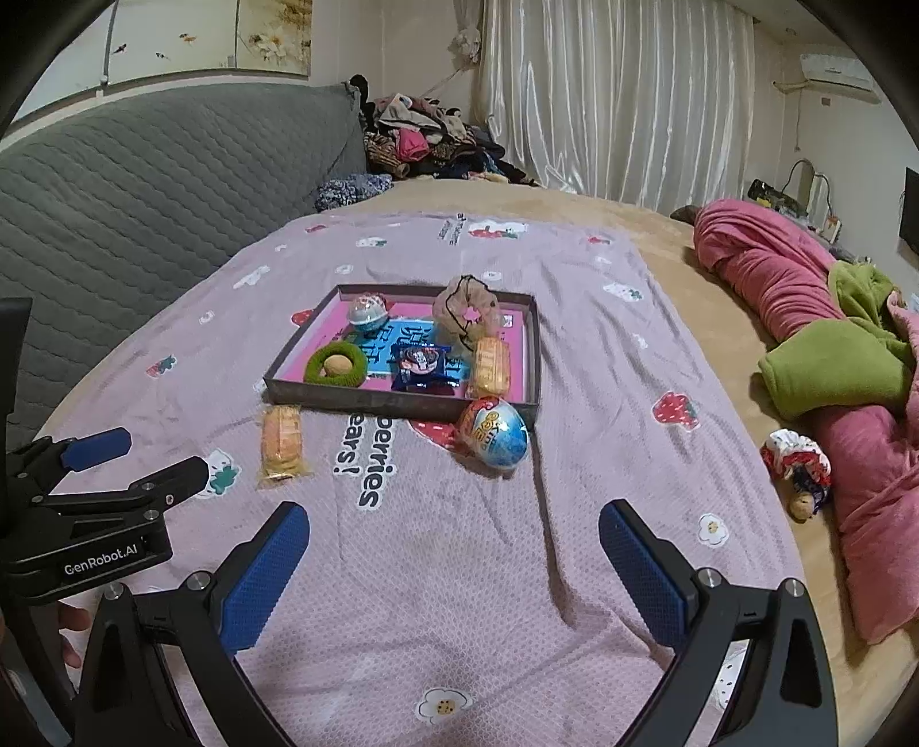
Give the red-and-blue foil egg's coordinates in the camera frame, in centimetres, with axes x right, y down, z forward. (3.3, 2.5, 28.4)
